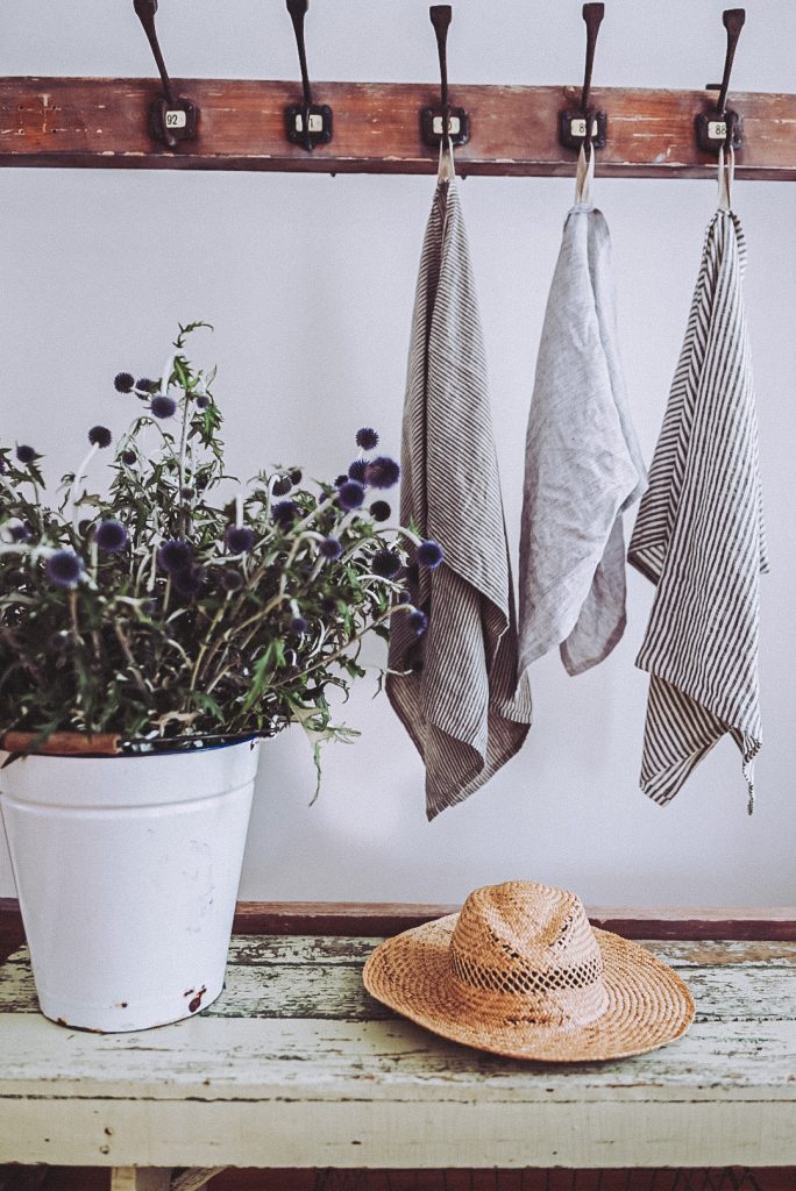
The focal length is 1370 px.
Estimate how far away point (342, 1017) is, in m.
1.47
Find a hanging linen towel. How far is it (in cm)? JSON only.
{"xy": [462, 523], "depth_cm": 158.1}
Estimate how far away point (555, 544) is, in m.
1.58
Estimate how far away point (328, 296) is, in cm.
186.7
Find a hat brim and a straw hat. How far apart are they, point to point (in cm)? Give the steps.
Hat brim: at (523, 1038), depth ≈ 137.5 cm
Straw hat: at (531, 979), depth ≈ 138.9 cm
Offset in the image plane ≈ 5.5 cm
Depth offset = 138.9 - 137.5 = 1.4 cm
Distance = √(offset in the image plane² + depth offset²) = √(5.5² + 1.4²) = 5.7 cm
